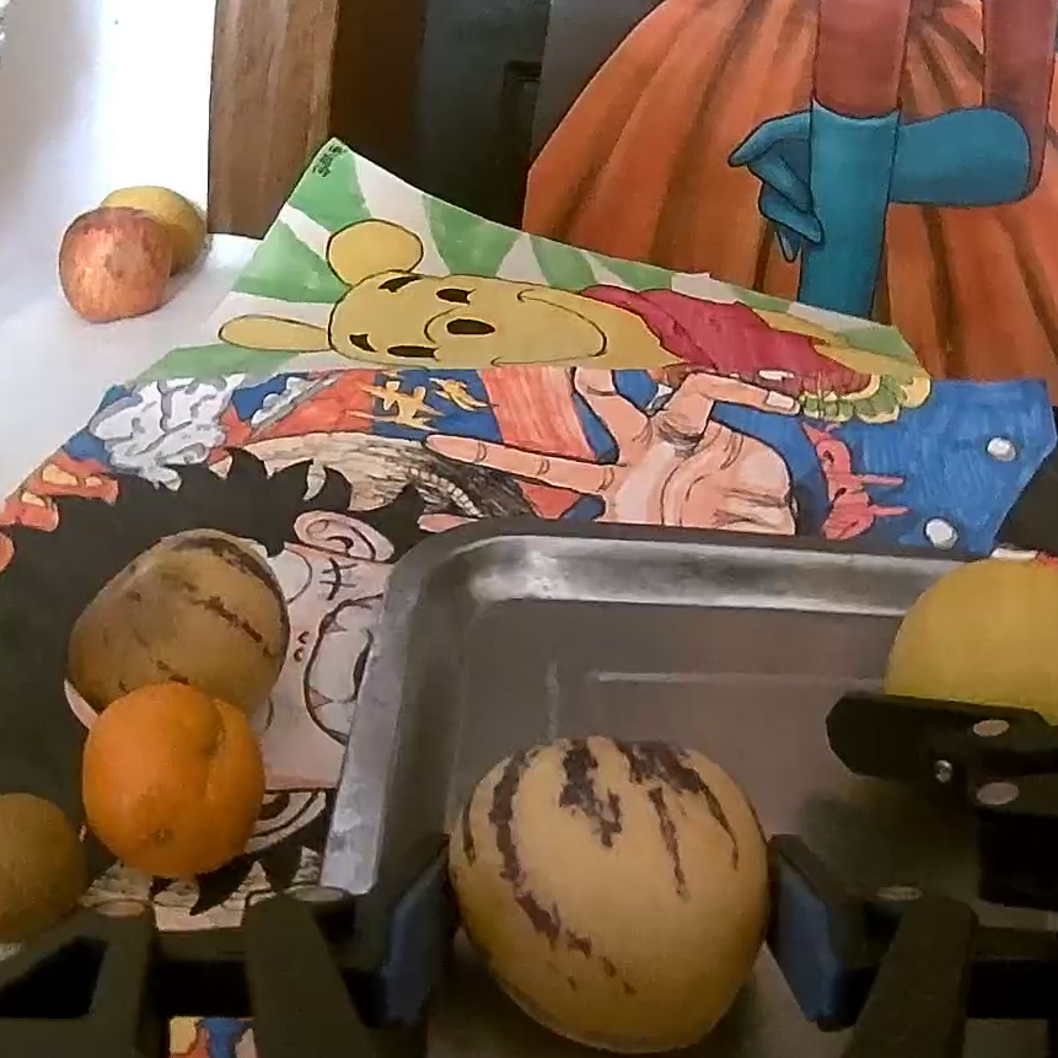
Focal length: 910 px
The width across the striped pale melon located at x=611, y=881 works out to 4.5 centimetres.
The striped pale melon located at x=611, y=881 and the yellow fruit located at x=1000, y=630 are 11.1 centimetres apart.
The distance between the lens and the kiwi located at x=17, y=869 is 13.5 centimetres.
